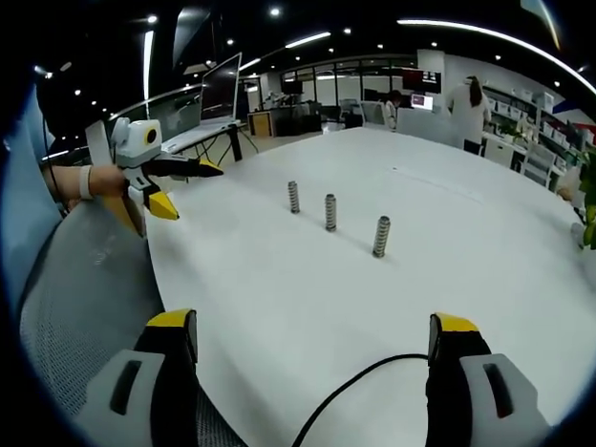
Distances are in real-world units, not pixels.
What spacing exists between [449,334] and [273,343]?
0.16 metres

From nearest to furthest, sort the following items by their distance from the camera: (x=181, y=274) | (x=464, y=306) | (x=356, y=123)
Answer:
(x=464, y=306)
(x=181, y=274)
(x=356, y=123)

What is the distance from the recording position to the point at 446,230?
0.27 m

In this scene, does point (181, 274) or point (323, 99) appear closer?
point (181, 274)

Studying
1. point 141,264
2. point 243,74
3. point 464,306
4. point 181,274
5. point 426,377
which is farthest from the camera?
point 243,74

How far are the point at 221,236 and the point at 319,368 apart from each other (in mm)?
257

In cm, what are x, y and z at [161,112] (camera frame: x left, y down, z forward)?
(385.5, -311.4, 408.0)

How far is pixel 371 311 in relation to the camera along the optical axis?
0.612 ft

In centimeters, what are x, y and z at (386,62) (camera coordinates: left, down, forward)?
(-215.5, -412.8, 355.8)

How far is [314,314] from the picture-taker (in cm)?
19.4

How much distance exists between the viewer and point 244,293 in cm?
22.5

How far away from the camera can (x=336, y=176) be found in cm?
48.1

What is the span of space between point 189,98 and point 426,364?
649.9cm

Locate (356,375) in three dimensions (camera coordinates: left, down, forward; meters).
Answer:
(-0.049, 0.133, 0.134)

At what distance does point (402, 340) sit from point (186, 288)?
10.51 inches

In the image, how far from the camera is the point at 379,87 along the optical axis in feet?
13.63

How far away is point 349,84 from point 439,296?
6.01m

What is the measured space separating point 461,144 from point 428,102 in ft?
7.61

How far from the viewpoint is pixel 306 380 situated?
13.7 centimetres

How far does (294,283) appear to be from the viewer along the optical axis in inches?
9.17

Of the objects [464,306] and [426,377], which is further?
[464,306]

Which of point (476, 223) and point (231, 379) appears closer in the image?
point (231, 379)

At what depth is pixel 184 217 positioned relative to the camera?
401 millimetres
